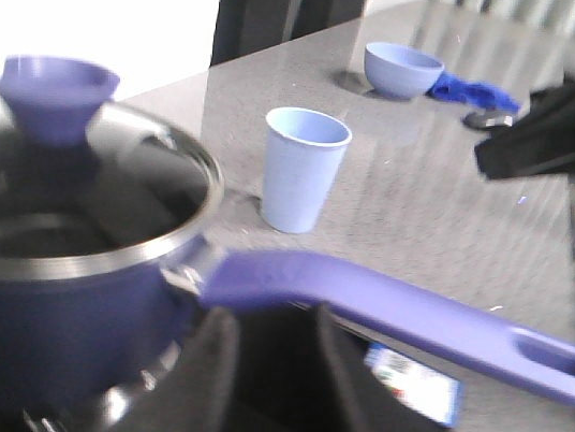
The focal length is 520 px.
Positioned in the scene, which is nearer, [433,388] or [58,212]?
[58,212]

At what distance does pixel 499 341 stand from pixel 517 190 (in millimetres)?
565

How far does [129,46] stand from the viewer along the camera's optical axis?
27.28 inches

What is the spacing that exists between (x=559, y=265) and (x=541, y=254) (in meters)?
0.022

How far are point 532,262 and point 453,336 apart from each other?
16.35 inches

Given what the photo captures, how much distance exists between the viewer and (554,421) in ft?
1.283

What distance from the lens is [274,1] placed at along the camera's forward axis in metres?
1.648

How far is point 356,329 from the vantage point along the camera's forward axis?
0.417 meters

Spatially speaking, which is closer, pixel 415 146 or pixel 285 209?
pixel 285 209

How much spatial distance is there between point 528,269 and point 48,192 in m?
0.474

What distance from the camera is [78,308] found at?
21.7cm

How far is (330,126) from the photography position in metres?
0.516

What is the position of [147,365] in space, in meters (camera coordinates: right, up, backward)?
(-0.070, -0.075, -0.266)

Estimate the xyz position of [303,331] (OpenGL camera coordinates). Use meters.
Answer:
(0.003, -0.024, -0.110)

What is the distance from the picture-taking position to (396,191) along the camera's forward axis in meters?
0.641

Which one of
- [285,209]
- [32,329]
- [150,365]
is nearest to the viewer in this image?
[32,329]

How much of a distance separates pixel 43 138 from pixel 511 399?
36.4 cm

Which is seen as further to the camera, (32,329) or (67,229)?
(67,229)

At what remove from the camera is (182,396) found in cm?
7.9

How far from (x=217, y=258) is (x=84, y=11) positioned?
475mm

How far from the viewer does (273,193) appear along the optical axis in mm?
509

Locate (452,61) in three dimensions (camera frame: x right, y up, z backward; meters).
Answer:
(0.390, 0.365, -1.250)

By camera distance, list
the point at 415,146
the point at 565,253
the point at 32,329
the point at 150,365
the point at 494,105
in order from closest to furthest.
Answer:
the point at 32,329 → the point at 150,365 → the point at 565,253 → the point at 415,146 → the point at 494,105
